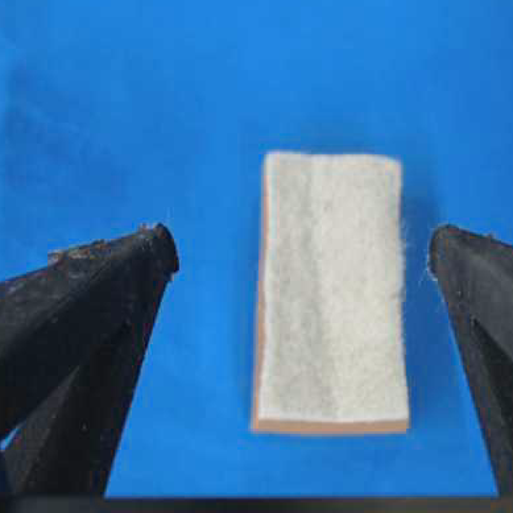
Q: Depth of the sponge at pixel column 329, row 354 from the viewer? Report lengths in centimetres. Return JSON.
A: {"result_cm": 32}
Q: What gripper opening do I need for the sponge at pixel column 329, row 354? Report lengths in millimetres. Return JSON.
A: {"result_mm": 55}
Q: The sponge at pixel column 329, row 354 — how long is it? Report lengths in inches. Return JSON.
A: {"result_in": 4}
